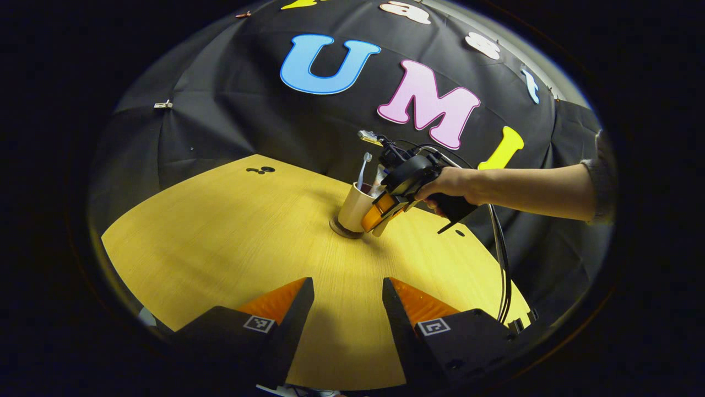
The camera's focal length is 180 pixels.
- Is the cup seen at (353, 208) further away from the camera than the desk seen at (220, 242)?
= Yep.
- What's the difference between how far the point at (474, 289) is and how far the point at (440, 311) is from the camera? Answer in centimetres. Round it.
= 25
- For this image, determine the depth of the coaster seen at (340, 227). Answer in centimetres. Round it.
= 40
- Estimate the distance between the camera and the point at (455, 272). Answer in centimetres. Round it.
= 39
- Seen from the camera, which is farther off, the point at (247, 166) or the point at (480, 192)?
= point at (247, 166)
